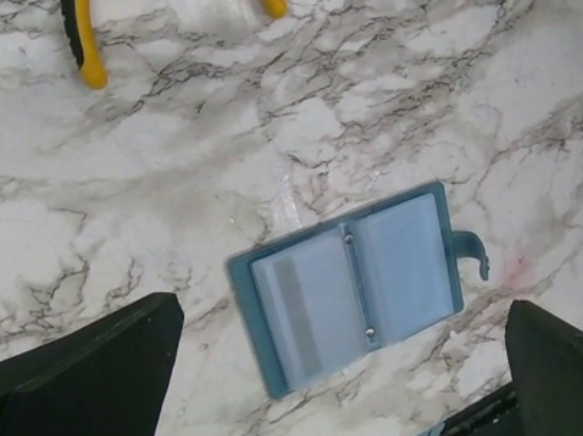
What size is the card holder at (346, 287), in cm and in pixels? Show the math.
Actual size ≈ 17.2 cm
Edge pixels: (248, 329), (480, 240)
Size in pixels = sqrt((480 - 248)^2 + (329 - 240)^2) = 248 px
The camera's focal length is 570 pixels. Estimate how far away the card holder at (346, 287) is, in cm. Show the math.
Distance = focal length * actual size / size in pixels = 570 * 17.2 / 248 = 39.5 cm
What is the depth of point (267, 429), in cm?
38.2
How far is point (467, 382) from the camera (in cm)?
46.1
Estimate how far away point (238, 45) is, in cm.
31.1
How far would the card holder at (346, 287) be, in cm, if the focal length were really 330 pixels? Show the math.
Distance = focal length * actual size / size in pixels = 330 * 17.2 / 248 = 22.9 cm
